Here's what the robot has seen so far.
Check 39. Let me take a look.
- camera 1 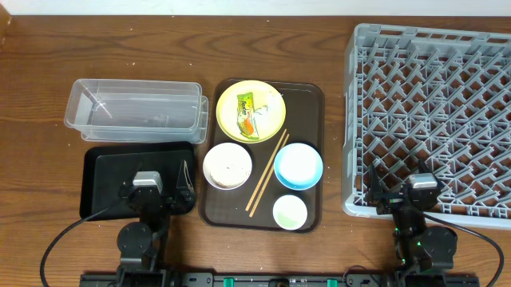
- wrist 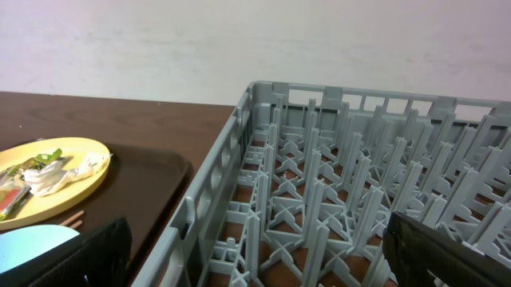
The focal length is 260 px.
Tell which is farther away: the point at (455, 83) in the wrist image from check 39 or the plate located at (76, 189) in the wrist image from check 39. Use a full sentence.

The point at (455, 83) in the wrist image from check 39 lies farther out.

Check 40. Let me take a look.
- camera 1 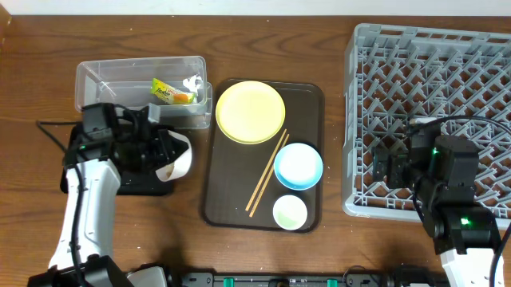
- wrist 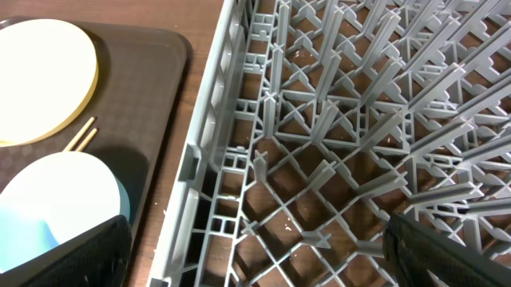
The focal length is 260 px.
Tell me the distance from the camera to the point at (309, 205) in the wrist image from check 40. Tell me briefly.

Its depth is about 27.3 centimetres.

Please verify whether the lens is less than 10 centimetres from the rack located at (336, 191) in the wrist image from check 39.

no

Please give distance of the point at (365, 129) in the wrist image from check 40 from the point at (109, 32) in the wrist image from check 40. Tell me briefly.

Somewhere around 36.1 centimetres.

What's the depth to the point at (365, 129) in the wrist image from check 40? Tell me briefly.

I'd estimate 28.6 centimetres.

